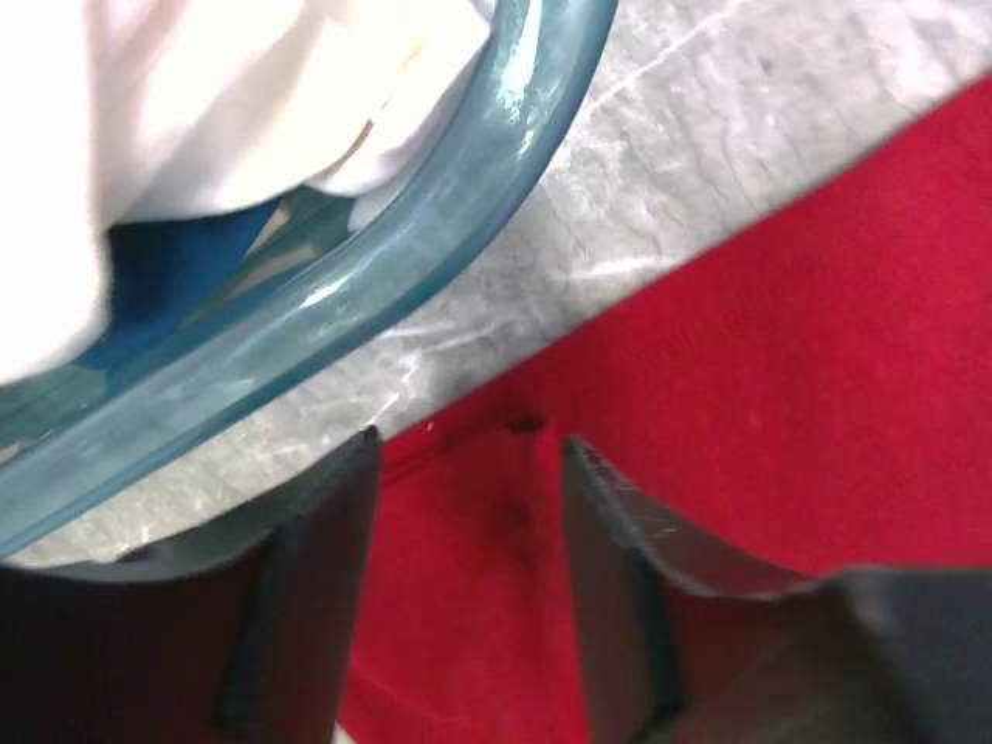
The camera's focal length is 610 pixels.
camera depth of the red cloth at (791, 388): 19 centimeters
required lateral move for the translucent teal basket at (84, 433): left
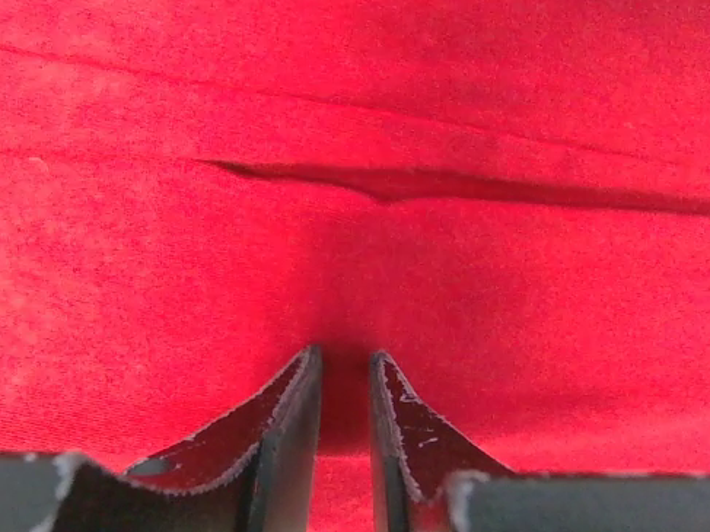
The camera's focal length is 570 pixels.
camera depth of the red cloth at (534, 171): 13 centimeters
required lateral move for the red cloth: right
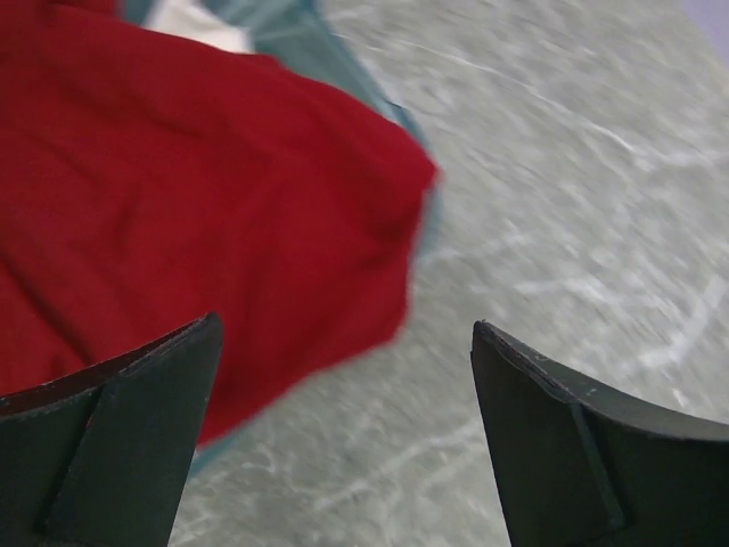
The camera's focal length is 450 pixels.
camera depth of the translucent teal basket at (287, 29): 36 centimeters
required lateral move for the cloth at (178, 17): left
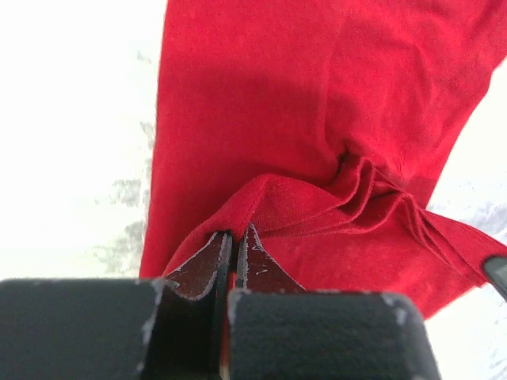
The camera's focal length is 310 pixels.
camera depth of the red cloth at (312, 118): 20 centimeters
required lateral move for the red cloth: right
